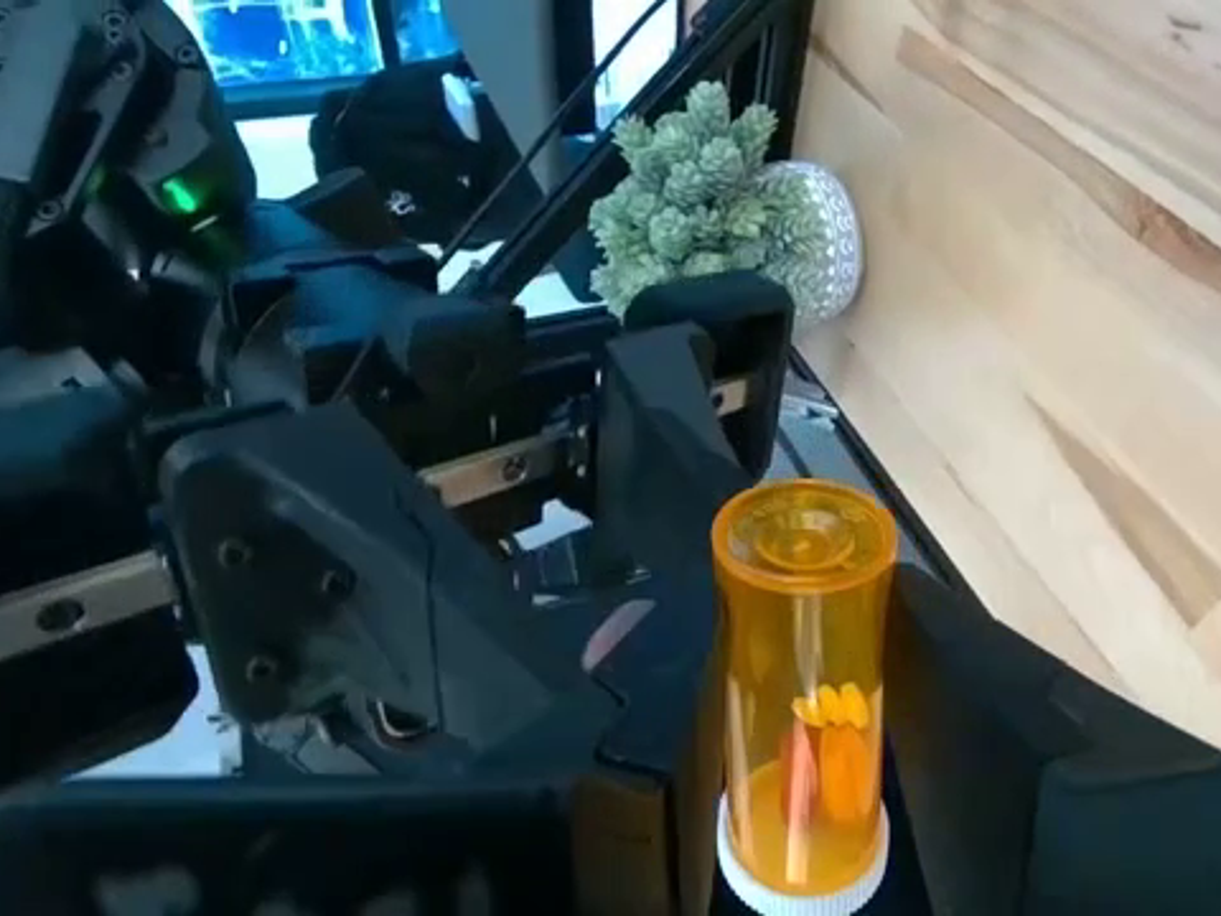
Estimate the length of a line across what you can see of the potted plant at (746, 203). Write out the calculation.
Actual size ≈ 12.7 cm
Edge pixels: (610, 194), (851, 211)
Apparent size = √((851 − 610)² + (211 − 194)²) = 242 px
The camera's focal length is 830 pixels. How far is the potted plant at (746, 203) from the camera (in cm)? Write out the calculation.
Distance from the camera = focal length × actual size / apparent size = 830 × 12.7 / 242 = 43.6 cm
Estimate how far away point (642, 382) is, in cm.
14.4
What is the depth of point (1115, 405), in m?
0.325
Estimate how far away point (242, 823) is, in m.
0.035
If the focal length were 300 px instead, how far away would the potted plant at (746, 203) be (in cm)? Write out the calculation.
Distance from the camera = focal length × actual size / apparent size = 300 × 12.7 / 242 = 15.7 cm
